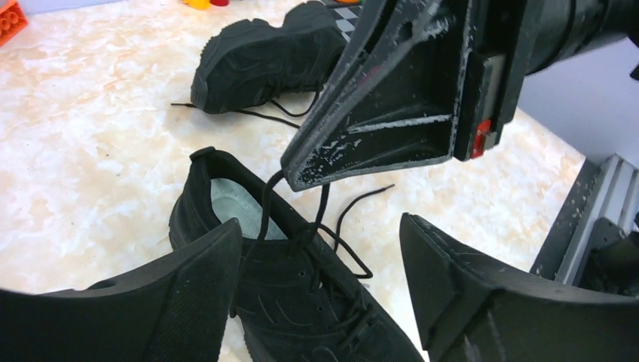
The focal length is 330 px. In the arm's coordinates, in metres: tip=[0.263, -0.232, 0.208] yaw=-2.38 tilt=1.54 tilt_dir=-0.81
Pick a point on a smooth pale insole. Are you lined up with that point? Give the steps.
Smooth pale insole: at (233, 203)
Spot straight below the gripper: (287, 304)
Error right in the image ≈ -0.054 m
Error up in the image ≈ 0.093 m
Image right, in the arm's axes = (cos(yaw), sin(yaw)) = (cos(-2.38), sin(-2.38)) = (-0.724, -0.690)
Image up, in the arm's axes = (-sin(yaw), cos(yaw)) = (0.690, -0.724)
Move = error right × image right + error up × image up = -0.054 × (-0.724, -0.690) + 0.093 × (0.690, -0.724) = (0.103, -0.030) m
New position = tip + move = (0.263, -0.232) + (0.103, -0.030) = (0.366, -0.262) m
Distance to move = √(0.103² + (-0.030)²) = 0.107 m
Lined up (within 0.02 m)? 0.107 ≥ 0.02, so no
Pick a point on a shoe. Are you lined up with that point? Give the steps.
Shoe: at (262, 60)
Spot straight below the gripper: (287, 304)
Error right in the image ≈ -0.052 m
Error up in the image ≈ 0.263 m
Image right, in the arm's axes = (cos(yaw), sin(yaw)) = (cos(-2.38), sin(-2.38)) = (-0.724, -0.690)
Image up, in the arm's axes = (-sin(yaw), cos(yaw)) = (0.690, -0.724)
Move = error right × image right + error up × image up = -0.052 × (-0.724, -0.690) + 0.263 × (0.690, -0.724) = (0.219, -0.155) m
New position = tip + move = (0.263, -0.232) + (0.219, -0.155) = (0.482, -0.387) m
Distance to move = √(0.219² + (-0.155)²) = 0.268 m
Lined up (within 0.02 m)? 0.268 ≥ 0.02, so no
